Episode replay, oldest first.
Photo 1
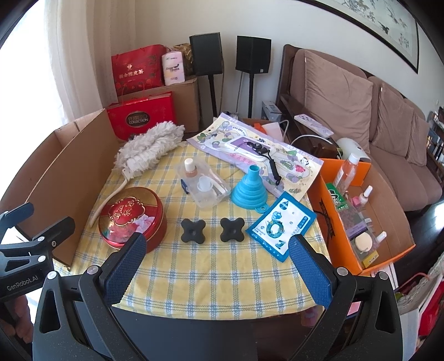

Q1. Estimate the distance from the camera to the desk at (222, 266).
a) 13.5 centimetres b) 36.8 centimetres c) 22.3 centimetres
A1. c)

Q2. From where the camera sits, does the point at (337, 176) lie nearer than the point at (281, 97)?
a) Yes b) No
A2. a)

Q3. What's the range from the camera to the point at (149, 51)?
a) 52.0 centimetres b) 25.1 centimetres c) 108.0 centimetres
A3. a)

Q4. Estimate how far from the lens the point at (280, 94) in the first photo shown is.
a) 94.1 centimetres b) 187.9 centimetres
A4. a)

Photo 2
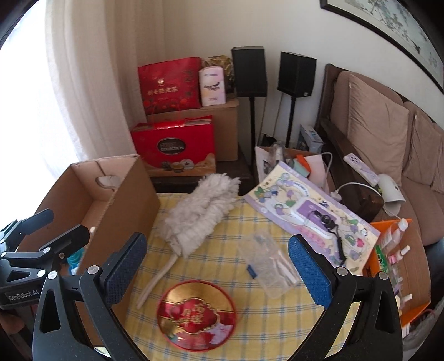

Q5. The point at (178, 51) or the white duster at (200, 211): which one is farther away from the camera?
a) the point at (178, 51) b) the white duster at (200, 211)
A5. a)

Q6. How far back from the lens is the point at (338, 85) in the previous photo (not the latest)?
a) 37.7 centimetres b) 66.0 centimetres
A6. b)

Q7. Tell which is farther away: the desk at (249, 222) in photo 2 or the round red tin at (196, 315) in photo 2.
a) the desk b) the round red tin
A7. a)

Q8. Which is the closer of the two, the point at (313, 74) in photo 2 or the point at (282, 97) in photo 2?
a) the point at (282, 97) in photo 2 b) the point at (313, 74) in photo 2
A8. b)

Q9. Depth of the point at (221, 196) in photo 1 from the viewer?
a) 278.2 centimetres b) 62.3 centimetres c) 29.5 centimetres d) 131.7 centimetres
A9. c)

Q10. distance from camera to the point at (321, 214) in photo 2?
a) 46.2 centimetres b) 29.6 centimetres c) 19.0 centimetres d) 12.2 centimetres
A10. b)

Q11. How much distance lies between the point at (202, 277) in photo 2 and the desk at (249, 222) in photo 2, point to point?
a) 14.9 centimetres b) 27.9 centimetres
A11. a)

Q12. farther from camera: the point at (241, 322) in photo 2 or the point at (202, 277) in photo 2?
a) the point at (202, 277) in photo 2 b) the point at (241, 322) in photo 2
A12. a)

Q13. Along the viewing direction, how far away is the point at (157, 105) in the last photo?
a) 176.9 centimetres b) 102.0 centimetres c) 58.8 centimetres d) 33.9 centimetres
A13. c)

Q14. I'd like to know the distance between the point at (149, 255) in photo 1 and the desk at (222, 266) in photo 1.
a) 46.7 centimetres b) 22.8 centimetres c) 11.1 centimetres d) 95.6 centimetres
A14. c)

